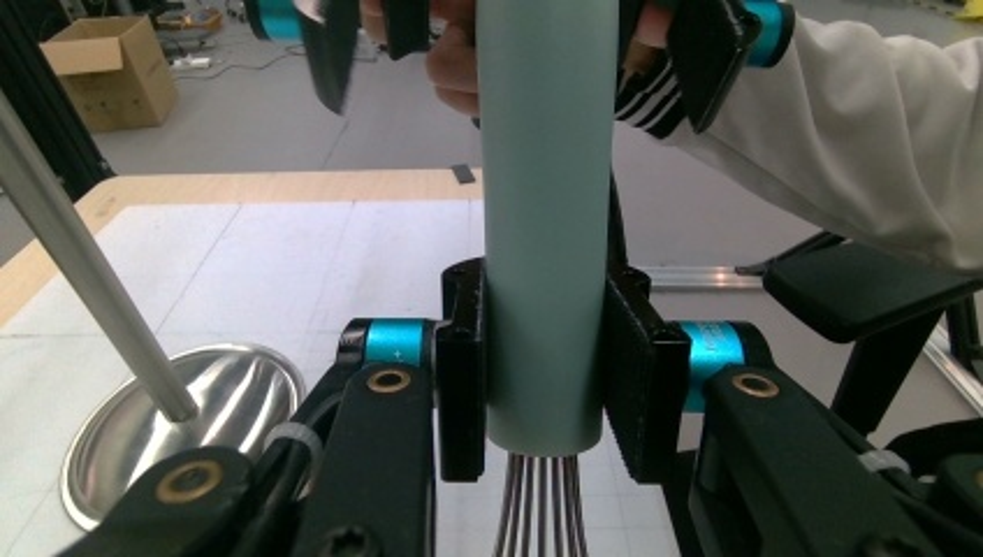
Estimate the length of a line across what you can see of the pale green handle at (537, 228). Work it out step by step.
True span: about 2.2 cm
Edges: (488, 228), (606, 228)
Apparent span = 606 - 488 = 118 px
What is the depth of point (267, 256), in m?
0.479
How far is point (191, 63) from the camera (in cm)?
283.1
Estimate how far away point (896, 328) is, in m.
0.483
